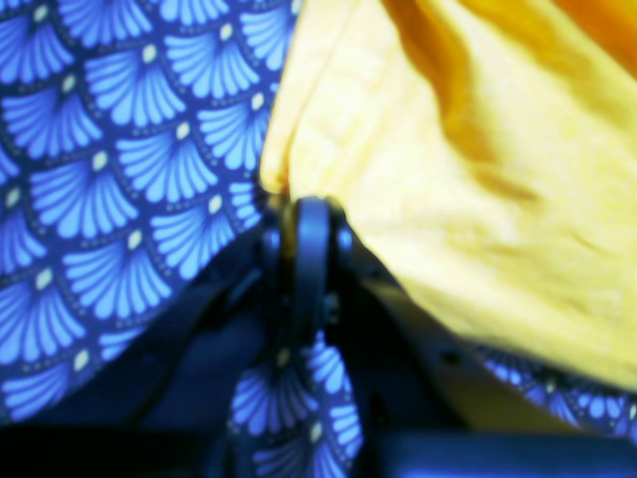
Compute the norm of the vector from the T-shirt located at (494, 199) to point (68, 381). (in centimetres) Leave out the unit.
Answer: 15.8
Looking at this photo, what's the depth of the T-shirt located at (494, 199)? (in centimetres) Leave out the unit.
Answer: 13.4
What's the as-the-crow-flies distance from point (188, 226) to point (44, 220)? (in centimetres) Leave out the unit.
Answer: 4.7
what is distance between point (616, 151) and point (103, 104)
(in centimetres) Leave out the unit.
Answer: 19.2
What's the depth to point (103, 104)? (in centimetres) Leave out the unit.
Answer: 12.3
